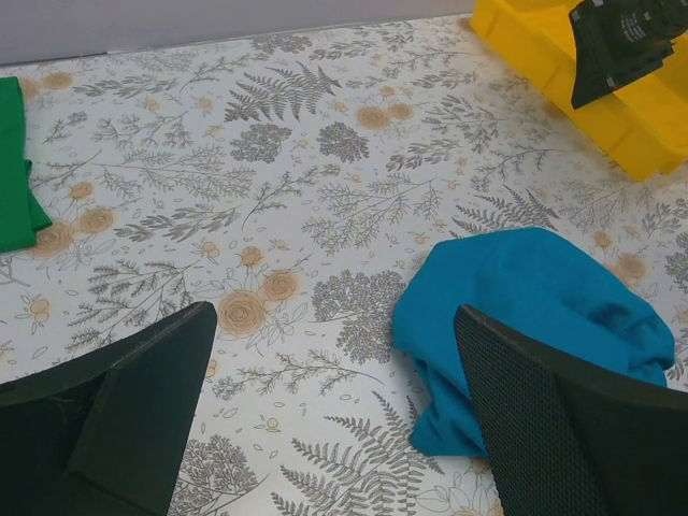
farther from camera: the spot at pixel [99, 122] or the spot at pixel [34, 232]?

spot at pixel [99, 122]

Depth-wise, which is further back, the spot at pixel [530, 272] or the spot at pixel [72, 126]?

spot at pixel [72, 126]

What's the distance to the spot at pixel [40, 359] from the camera position? I need it in inches. A rough figure will do. Digits only.

12

From the camera, how far is the spot at pixel [259, 354]? I need it in inches. A rough figure will do. Digits only.

13

Distance of the spot at pixel [363, 200] from camera < 30 inches? (Y/N)

Y.

What's the spatial distance between the spot at pixel [363, 200] and the spot at pixel [259, 354]? I need it in inches. A rough figure will do. Digits only.

8

I want to know how far the spot at pixel [72, 126] is from the spot at pixel [99, 122]. I need it in inches. A rough figure will do. Digits only.

1

